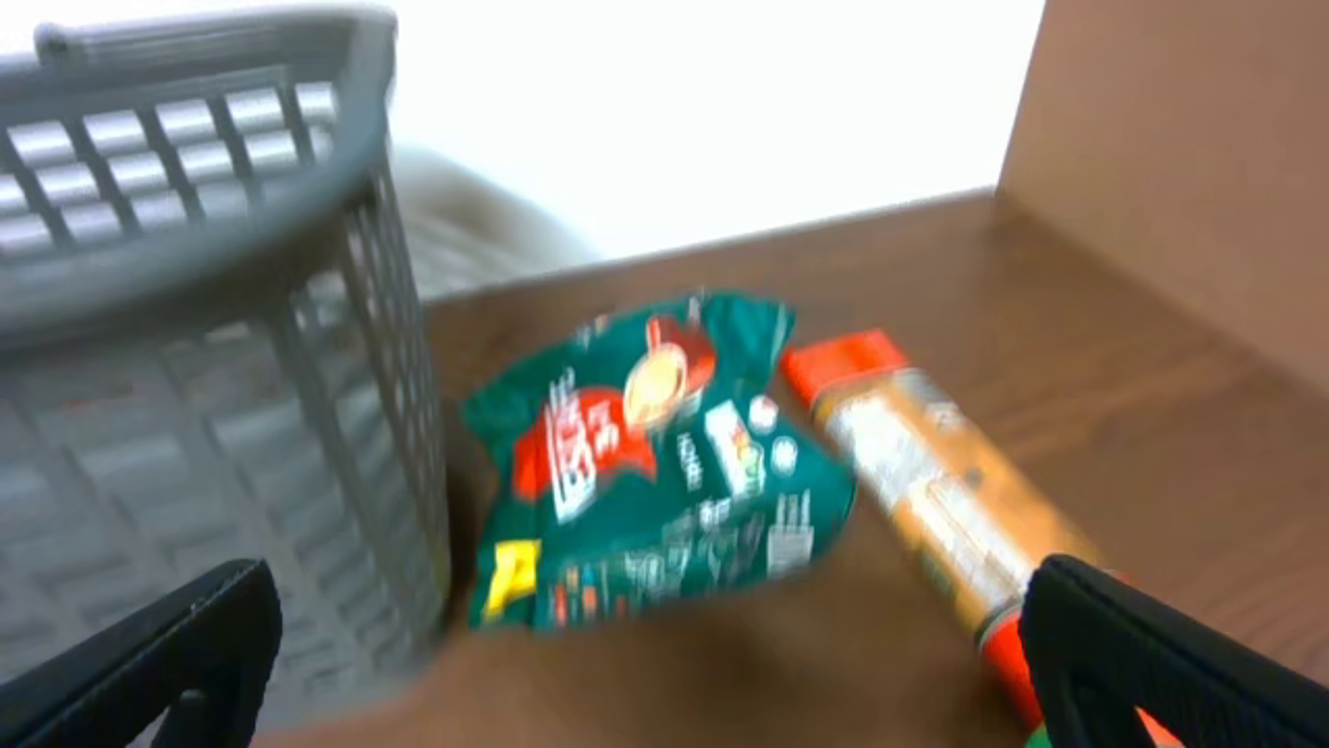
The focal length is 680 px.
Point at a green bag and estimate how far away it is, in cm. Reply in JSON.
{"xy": [675, 499], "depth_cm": 33.9}
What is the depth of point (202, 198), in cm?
39.7
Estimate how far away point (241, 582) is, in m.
0.087
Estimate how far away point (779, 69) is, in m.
0.612
